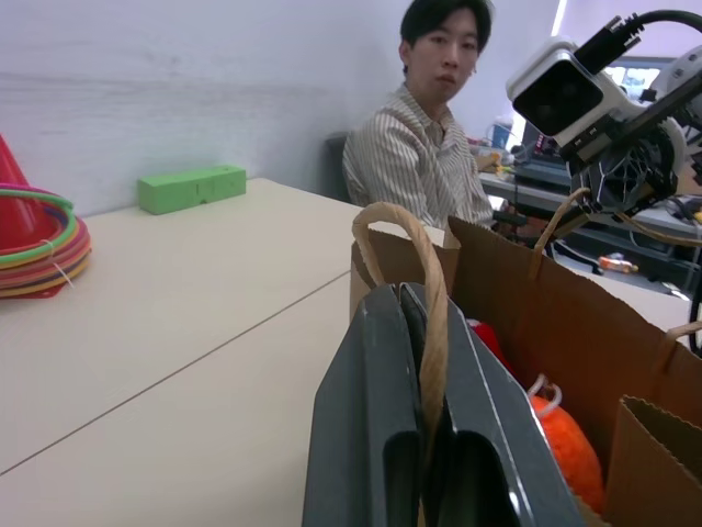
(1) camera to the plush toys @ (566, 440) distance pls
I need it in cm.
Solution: Close to 23.5 cm.
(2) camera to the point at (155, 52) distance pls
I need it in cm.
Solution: Close to 72.7 cm.
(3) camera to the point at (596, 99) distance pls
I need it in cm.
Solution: Close to 25.4 cm.
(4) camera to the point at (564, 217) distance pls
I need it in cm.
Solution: Close to 29.5 cm.
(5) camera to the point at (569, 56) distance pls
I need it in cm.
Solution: Close to 25.0 cm.
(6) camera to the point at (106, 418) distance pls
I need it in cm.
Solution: Close to 32.2 cm.
